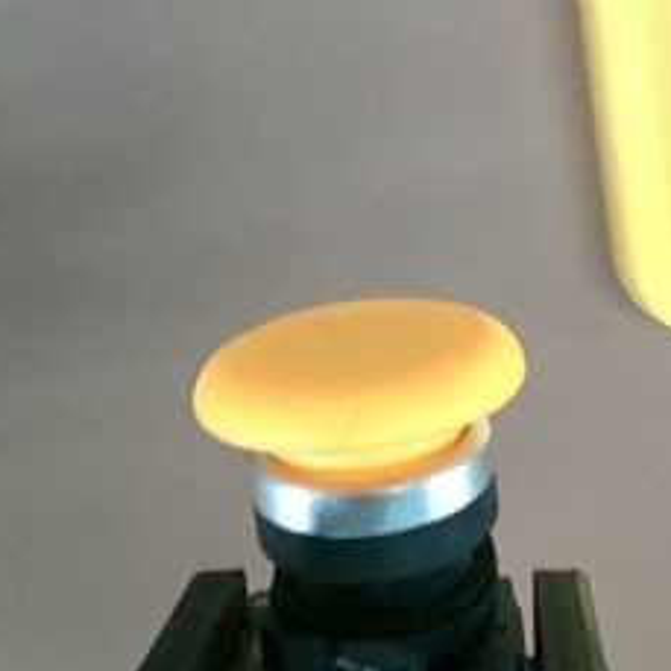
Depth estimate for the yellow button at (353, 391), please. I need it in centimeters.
13.1 cm or so.
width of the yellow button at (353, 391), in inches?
It's about 1.5 in across.
